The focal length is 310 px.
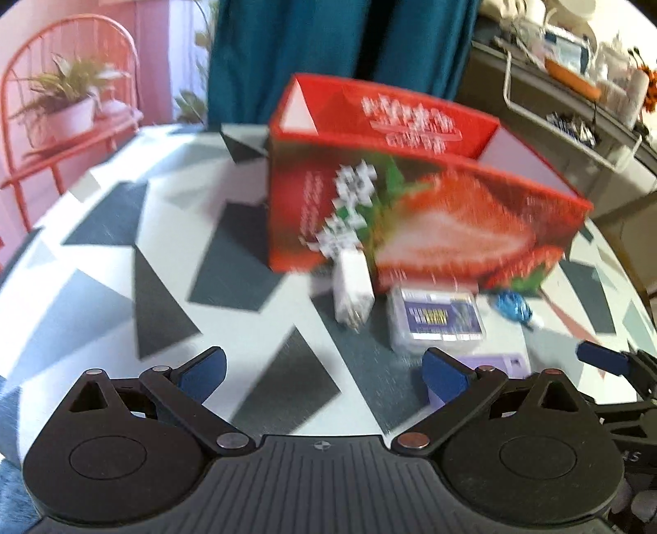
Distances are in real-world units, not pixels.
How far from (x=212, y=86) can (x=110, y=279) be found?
39.7 cm

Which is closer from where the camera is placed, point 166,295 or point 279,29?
point 166,295

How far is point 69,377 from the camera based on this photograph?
168mm

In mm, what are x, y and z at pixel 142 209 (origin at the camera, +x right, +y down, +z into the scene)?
(-211, -79, 309)

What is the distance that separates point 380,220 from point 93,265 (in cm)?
27.5

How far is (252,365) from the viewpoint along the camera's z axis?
0.684 ft

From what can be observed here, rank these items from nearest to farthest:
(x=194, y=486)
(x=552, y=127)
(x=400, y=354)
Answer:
(x=194, y=486)
(x=400, y=354)
(x=552, y=127)

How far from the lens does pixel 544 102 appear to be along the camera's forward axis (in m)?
0.499

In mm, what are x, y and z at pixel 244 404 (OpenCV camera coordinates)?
(-52, 84, 188)

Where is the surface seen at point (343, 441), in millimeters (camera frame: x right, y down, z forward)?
(5, 36, 60)

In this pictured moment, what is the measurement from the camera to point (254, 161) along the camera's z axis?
0.410m

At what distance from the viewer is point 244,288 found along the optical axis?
0.835 feet

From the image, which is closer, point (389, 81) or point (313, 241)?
point (313, 241)

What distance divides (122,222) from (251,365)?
0.231 metres

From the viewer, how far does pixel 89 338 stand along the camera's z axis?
0.195 m

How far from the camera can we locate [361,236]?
0.787ft

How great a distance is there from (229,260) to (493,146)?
389 mm

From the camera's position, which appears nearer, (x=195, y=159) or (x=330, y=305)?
(x=330, y=305)

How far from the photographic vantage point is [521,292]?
29.7 cm

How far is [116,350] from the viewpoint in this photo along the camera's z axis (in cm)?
19.4

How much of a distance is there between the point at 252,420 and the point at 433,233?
195mm

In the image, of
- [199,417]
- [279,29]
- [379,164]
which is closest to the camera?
[199,417]

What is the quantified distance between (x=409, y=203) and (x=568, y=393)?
17.6cm
